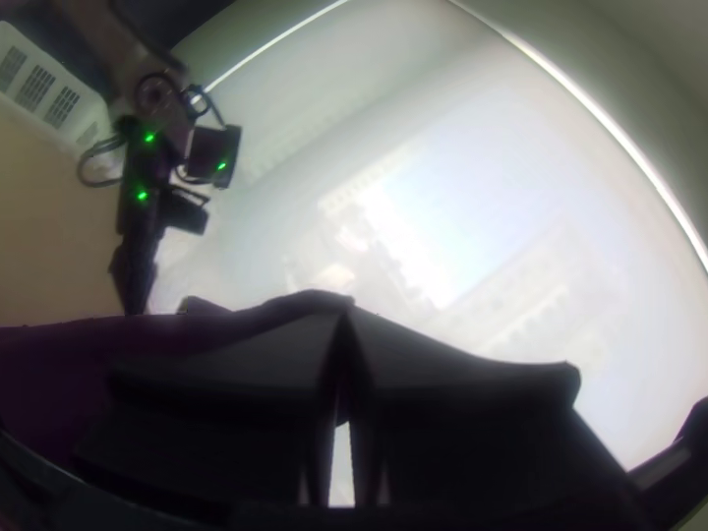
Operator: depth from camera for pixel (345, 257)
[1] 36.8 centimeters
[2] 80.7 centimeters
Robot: 2
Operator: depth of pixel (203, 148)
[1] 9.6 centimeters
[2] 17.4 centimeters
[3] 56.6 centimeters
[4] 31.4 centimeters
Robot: 4
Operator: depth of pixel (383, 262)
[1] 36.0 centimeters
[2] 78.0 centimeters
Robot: 2
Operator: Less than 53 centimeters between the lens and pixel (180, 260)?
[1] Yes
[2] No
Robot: 2
